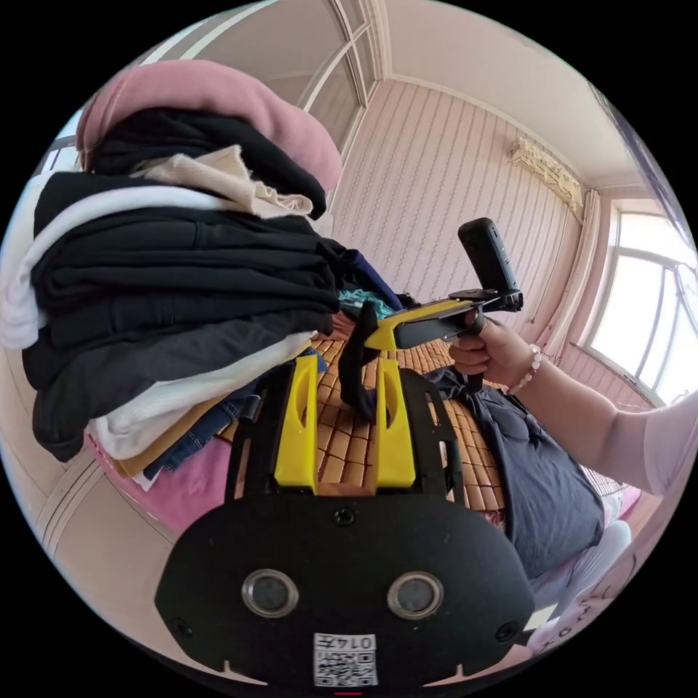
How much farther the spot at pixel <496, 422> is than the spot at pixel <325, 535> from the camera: 308 mm.
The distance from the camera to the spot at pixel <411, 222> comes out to 1603 mm.
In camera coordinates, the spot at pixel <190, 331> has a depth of 130 mm.
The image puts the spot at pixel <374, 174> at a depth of 1435 mm.
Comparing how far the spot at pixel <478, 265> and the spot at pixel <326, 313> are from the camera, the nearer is the spot at pixel <478, 265>.
